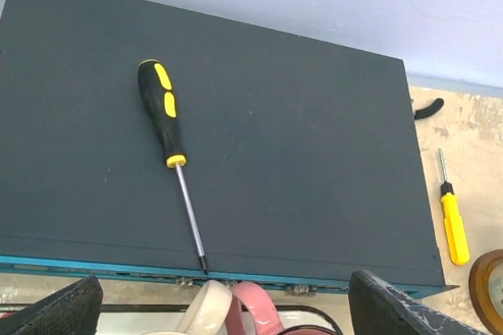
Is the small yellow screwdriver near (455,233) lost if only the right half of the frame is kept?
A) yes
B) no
B
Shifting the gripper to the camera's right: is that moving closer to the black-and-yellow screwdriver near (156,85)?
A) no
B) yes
A
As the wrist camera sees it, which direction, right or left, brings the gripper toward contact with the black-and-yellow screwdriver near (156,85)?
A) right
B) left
B
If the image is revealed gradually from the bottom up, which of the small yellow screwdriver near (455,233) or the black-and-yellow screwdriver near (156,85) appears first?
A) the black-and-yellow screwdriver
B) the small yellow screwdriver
B
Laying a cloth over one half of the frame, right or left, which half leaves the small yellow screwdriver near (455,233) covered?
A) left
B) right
B
